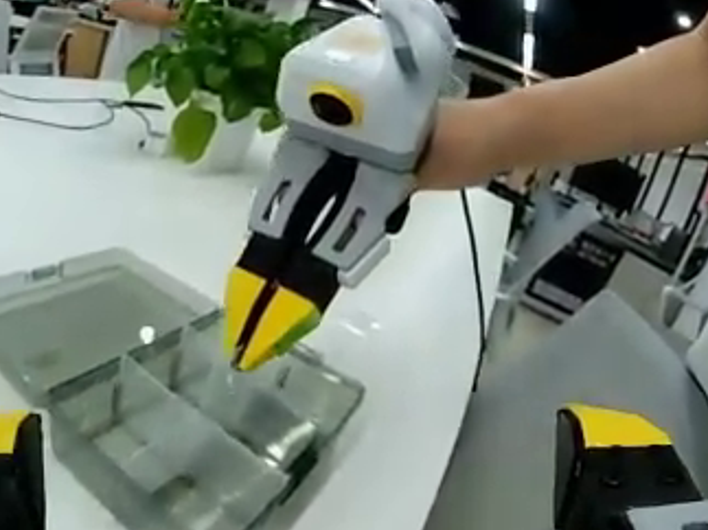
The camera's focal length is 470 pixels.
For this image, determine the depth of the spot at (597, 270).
9.2 ft
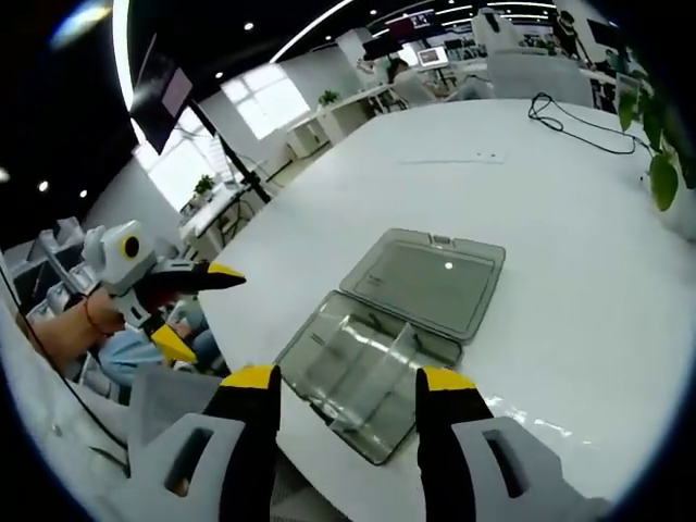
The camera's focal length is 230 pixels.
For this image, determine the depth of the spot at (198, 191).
8.5 ft
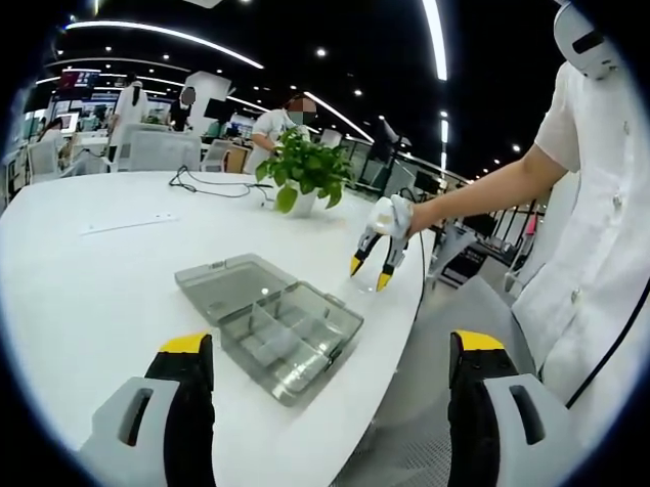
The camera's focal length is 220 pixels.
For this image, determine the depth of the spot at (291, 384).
0.6 ft
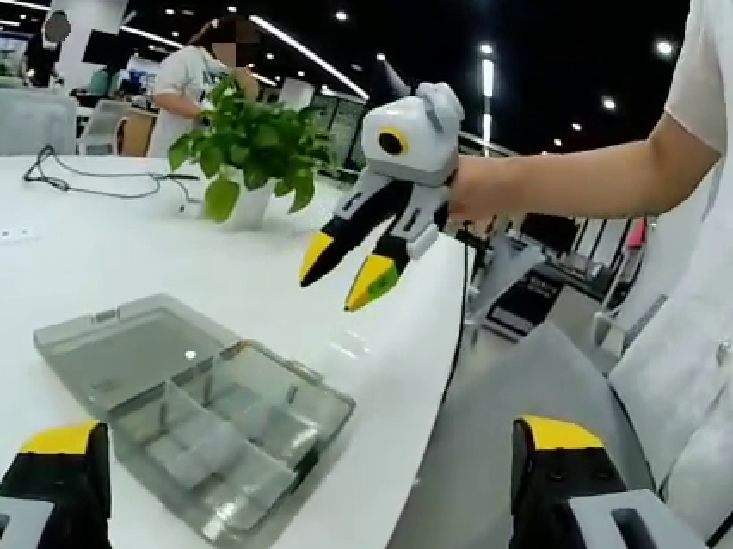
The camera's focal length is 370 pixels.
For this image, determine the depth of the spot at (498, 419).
1.0 ft
